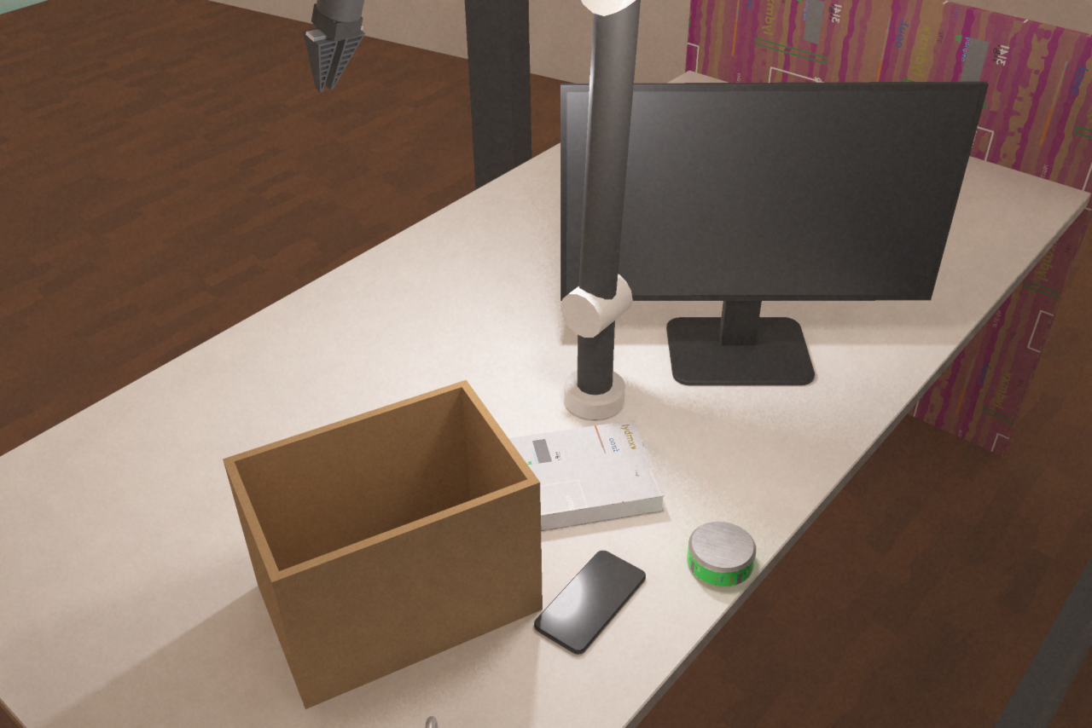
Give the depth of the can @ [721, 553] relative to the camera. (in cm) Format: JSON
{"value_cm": 131}
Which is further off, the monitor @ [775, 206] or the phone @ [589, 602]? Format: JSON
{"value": "monitor"}
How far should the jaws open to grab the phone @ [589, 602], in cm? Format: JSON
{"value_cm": 7}
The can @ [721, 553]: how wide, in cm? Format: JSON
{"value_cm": 8}
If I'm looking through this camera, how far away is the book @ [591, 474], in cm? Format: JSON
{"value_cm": 143}
